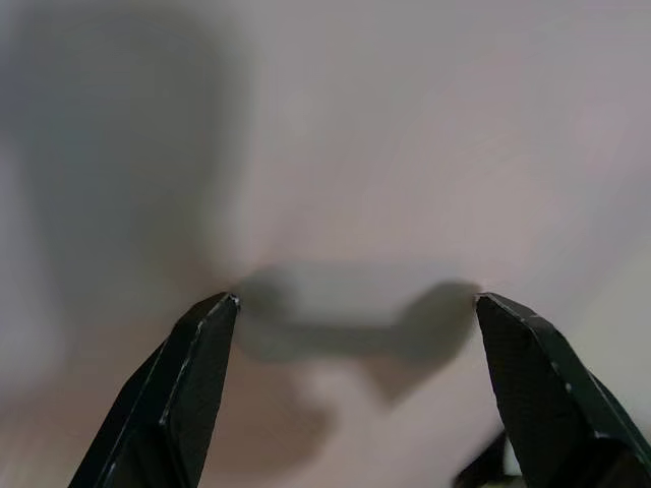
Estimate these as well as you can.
Q: Depth of the spot at pixel column 235, row 337 minus depth of the spot at pixel column 254, row 41?
A: around 3 centimetres
Q: The spot at pixel column 254, row 41 to the spot at pixel column 294, row 361, how far?
A: around 8 centimetres
Q: Find the depth of the spot at pixel column 484, row 243.
A: around 11 centimetres
